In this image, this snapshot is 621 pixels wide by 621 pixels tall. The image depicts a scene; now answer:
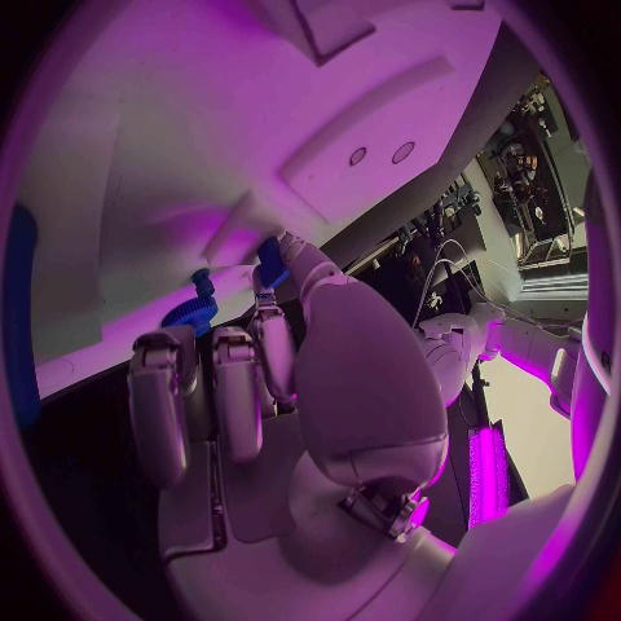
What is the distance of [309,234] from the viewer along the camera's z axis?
0.166 metres

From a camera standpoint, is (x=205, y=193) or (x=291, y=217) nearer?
(x=205, y=193)

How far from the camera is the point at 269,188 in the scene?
0.087m

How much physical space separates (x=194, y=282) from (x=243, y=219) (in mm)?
64

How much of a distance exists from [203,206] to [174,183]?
21 millimetres

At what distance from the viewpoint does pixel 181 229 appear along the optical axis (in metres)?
0.072

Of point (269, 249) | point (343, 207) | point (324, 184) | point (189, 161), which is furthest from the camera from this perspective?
point (343, 207)

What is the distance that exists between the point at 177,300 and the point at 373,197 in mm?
205

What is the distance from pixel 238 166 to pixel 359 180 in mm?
92

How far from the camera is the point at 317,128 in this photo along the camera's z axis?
0.218 ft

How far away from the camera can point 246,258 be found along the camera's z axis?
12.8 cm

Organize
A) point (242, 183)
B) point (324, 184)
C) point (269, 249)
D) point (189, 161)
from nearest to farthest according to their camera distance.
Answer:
point (189, 161) → point (242, 183) → point (324, 184) → point (269, 249)

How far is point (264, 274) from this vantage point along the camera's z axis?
12.3cm

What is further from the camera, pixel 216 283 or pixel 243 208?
pixel 216 283

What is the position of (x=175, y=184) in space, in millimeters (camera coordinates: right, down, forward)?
(-51, -40, 50)

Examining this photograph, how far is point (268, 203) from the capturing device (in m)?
0.093

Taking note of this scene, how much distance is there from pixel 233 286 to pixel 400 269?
220.4cm

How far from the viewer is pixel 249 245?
0.114 meters

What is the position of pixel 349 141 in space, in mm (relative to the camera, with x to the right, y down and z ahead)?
(23, -71, 74)

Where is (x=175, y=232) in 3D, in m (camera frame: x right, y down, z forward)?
(-0.066, -0.032, 0.070)

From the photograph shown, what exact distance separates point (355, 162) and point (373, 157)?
0.016 metres

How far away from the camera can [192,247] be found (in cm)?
8.9

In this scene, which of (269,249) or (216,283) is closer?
(269,249)
